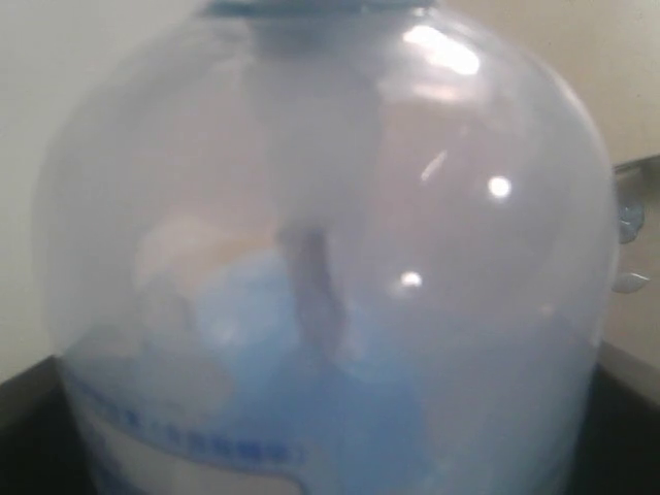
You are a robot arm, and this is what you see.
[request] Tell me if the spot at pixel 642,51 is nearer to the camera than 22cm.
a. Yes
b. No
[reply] b. No
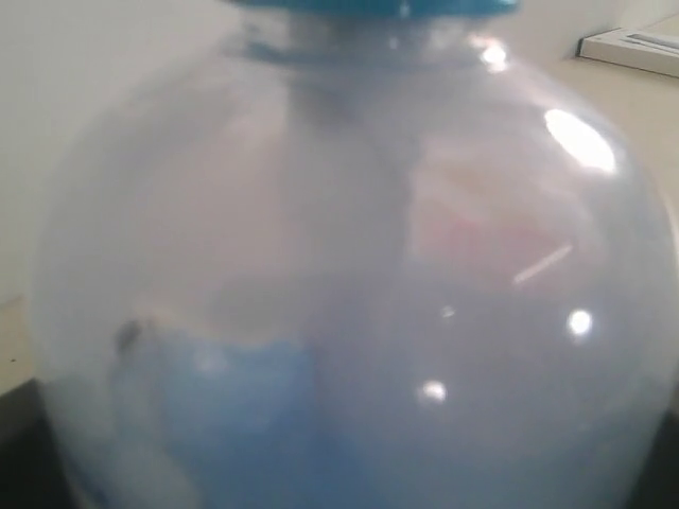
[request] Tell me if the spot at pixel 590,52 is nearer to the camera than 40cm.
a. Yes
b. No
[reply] b. No
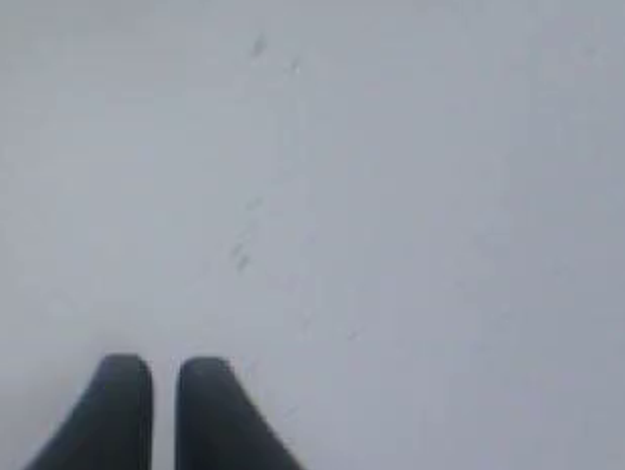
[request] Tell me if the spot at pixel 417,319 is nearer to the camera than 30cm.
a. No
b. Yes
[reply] a. No
